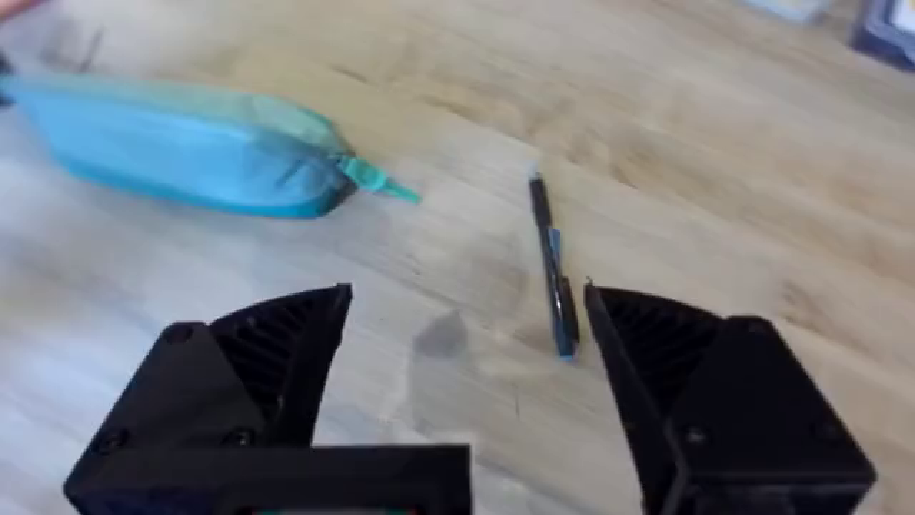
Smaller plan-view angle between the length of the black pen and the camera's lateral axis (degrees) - 82°
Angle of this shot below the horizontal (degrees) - 81°
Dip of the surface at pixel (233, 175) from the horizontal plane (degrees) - 66°
